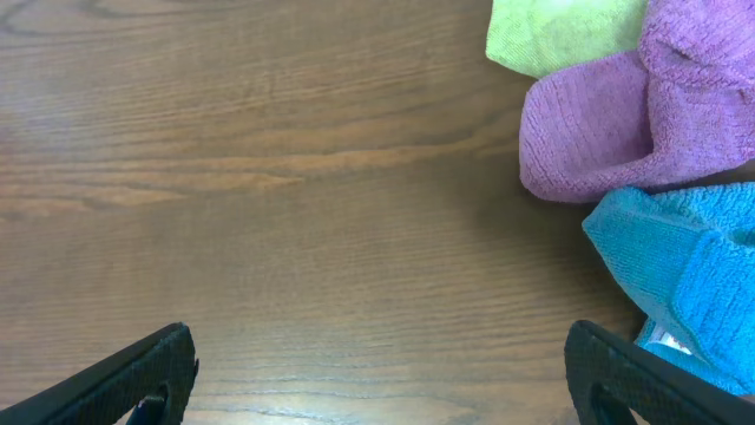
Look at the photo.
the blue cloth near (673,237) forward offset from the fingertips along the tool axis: 10.1 cm.
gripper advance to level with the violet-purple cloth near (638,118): 19.6 cm.
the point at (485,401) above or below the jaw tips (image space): Below.
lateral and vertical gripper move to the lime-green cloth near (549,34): Right by 13.2 cm, then up by 7.3 cm.
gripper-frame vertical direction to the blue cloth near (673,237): Down.
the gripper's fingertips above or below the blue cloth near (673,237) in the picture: Below.
